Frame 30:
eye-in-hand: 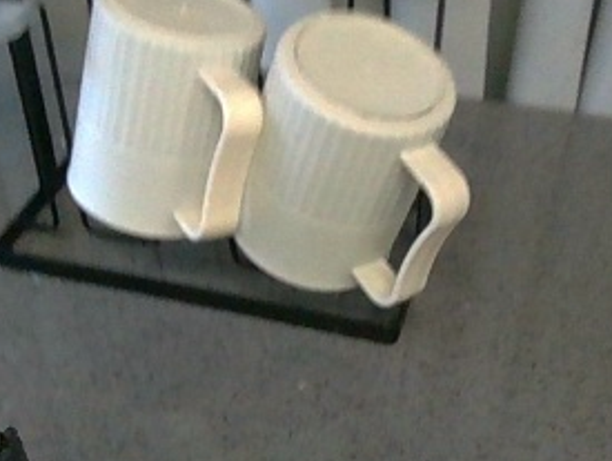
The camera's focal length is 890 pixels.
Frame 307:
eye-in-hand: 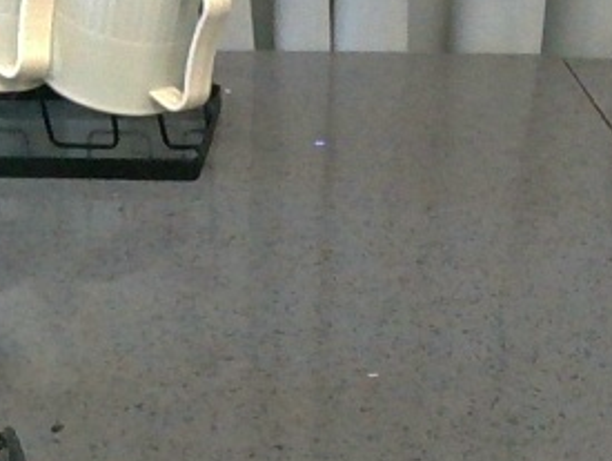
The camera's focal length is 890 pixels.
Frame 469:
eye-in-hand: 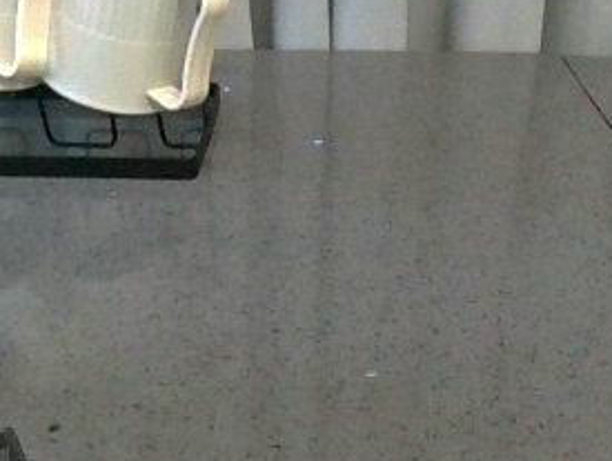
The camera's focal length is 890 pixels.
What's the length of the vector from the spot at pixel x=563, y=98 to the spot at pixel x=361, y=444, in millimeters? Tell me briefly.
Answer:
Straight line: 408 mm.
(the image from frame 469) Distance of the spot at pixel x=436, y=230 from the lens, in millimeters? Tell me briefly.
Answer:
Close to 476 mm.
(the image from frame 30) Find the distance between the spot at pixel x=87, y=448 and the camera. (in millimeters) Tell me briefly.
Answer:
Maybe 395 mm.
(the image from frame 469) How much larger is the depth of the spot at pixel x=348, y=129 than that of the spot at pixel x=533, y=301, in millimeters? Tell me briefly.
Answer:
Around 186 mm deeper.
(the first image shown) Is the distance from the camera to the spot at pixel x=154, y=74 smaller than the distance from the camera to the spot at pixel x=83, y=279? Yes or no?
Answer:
yes
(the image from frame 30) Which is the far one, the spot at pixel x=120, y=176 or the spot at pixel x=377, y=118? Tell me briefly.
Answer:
Looks like the spot at pixel x=120, y=176.
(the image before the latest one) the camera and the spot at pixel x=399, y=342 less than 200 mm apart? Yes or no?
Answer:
no
